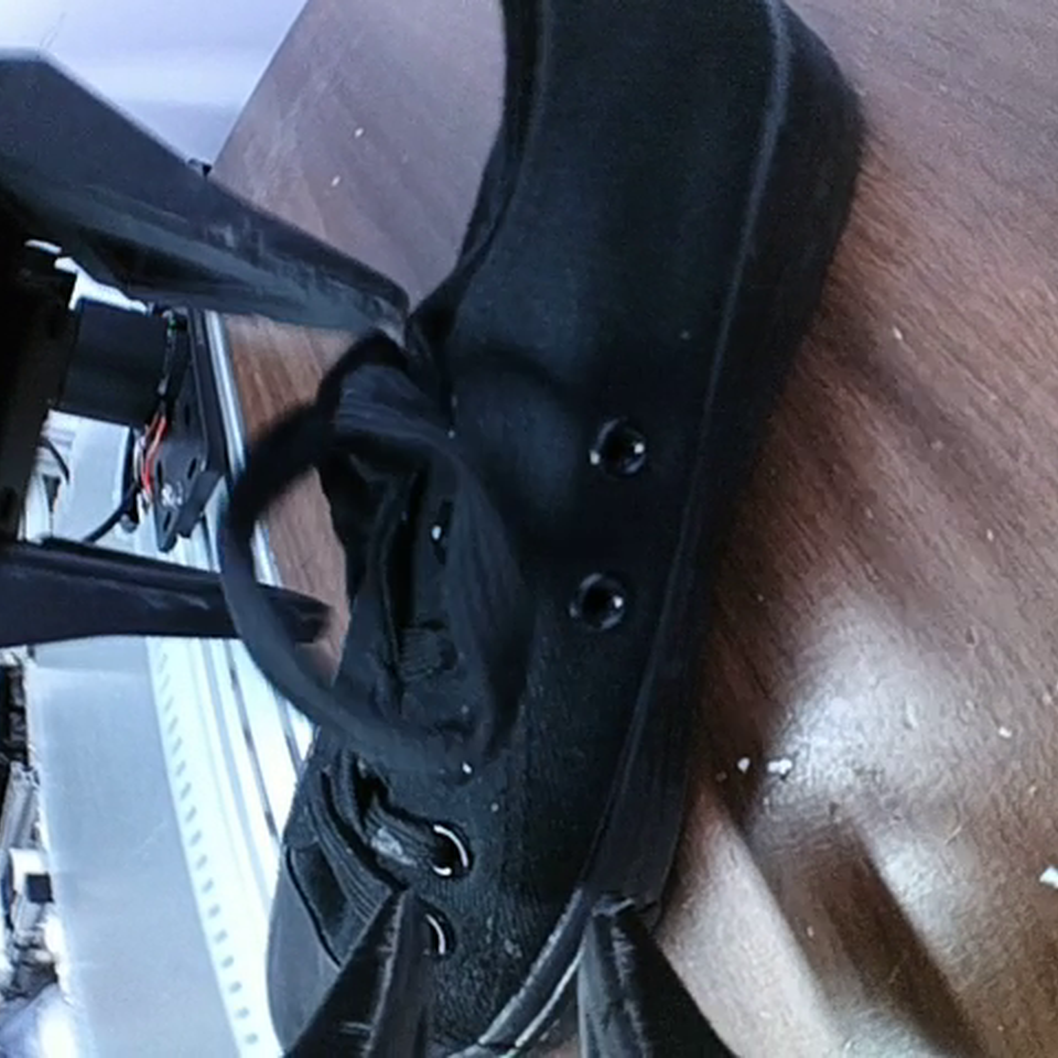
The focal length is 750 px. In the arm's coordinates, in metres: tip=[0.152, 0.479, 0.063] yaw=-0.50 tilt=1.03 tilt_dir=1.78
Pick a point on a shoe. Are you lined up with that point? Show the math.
Shoe: at (532, 457)
Going straight down, the gripper lands at: (655, 885)
Error right in the picture ≈ 0.014 m (measured parallel to the ground, though from here the point appears left of the landing spot)
Error up in the picture ≈ 0.061 m
Picture right, in the arm's axes = (cos(yaw), sin(yaw)) = (cos(-0.50), sin(-0.50)) = (0.878, -0.479)
Picture up, in the arm's axes = (-sin(yaw), cos(yaw)) = (0.479, 0.878)
Move = error right × picture right + error up × picture up = 0.014 × (0.878, -0.479) + 0.061 × (0.479, 0.878) = (0.042, 0.047) m
Goal = tip + move = (0.152, 0.479) + (0.042, 0.047) = (0.194, 0.526) m
Distance to move = √(0.042² + 0.047²) = 0.063 m
Lined up (within 0.02 m)? 0.063 ≥ 0.02, so no
